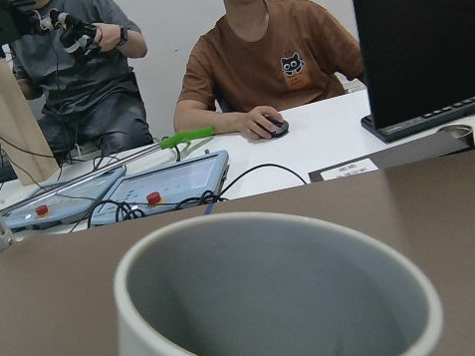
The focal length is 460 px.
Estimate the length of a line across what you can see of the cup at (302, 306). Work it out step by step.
Actual span ≈ 8.4 cm
Opposite edges: (117, 306), (440, 306)
Span in pixels = 440 - 117 = 323 px
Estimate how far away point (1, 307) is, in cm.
62.2
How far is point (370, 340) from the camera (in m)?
0.15
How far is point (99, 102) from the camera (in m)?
1.79
